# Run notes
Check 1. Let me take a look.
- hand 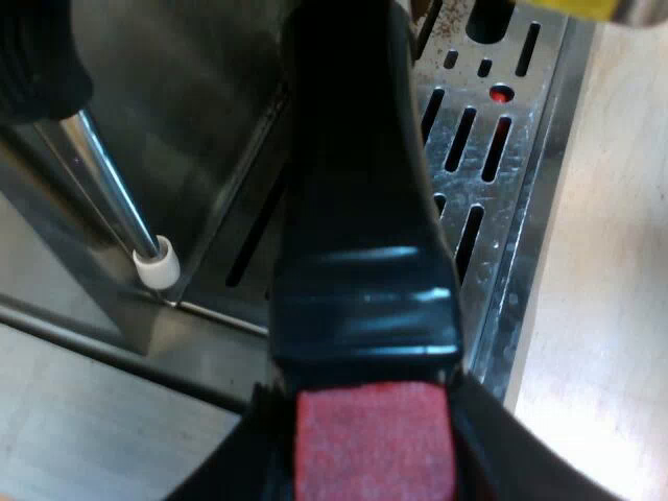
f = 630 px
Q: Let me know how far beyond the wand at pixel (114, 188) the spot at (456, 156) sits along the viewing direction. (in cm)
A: 10.7 cm
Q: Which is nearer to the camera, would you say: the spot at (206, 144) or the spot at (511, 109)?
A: the spot at (206, 144)
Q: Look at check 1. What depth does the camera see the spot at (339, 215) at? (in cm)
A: 9.1 cm
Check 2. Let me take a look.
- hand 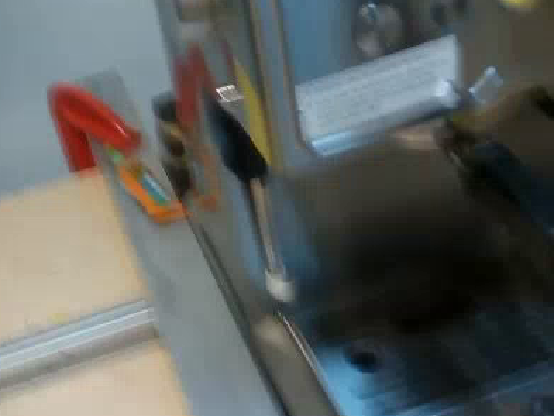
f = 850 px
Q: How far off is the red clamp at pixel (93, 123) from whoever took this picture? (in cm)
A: 77.4 cm
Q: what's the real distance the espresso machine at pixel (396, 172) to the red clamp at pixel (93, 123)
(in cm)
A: 35.0 cm
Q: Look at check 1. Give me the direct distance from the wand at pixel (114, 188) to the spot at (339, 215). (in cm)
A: 9.5 cm
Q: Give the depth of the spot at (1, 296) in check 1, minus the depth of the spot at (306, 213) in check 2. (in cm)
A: -28.2 cm
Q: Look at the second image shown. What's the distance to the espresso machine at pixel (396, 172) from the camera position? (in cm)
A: 52.3 cm
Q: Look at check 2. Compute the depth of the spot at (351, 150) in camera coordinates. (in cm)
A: 36.0 cm
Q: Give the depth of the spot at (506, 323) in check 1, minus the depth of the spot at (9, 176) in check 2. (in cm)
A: -116.9 cm
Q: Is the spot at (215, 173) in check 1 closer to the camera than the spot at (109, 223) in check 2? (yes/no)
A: yes
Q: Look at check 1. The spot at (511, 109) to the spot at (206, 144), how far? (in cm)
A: 13.6 cm
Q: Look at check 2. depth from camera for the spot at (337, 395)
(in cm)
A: 48.0 cm
